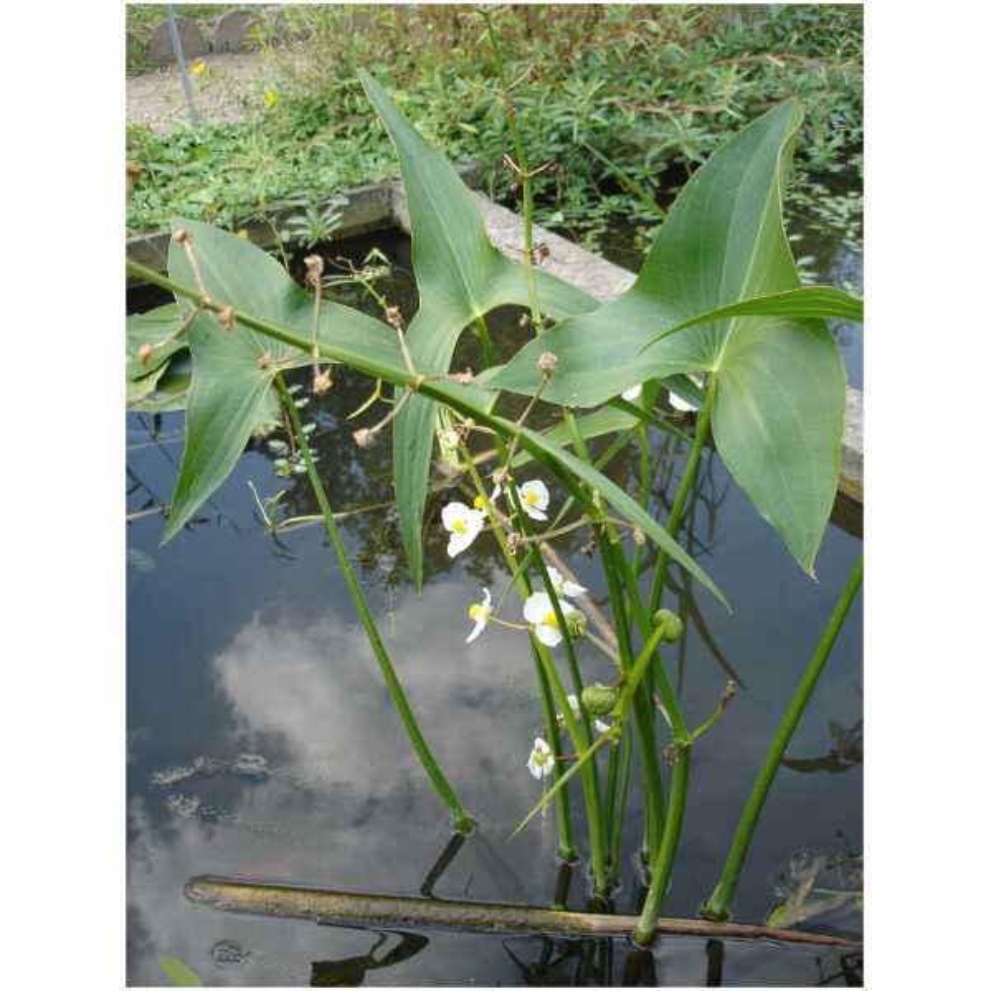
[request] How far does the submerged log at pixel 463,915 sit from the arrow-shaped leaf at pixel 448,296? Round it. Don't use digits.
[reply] Fifteen inches
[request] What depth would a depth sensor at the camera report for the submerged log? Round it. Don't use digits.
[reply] Forty-one inches
